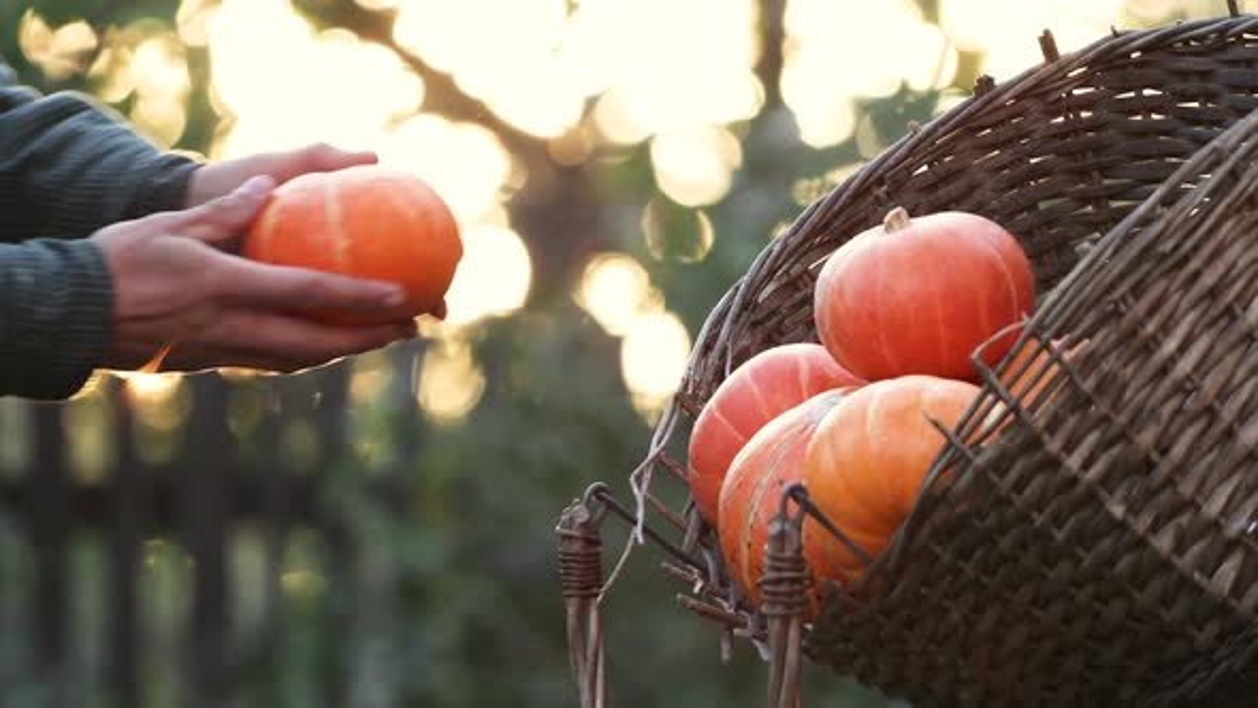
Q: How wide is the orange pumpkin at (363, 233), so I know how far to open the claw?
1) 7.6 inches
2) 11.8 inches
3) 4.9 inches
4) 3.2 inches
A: 3
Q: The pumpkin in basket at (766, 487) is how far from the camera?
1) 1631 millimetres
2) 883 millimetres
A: 1
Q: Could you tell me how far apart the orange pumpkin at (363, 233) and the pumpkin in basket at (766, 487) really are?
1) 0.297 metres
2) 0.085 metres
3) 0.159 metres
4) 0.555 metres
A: 1
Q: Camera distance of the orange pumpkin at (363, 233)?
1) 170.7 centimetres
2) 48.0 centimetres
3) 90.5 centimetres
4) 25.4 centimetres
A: 1
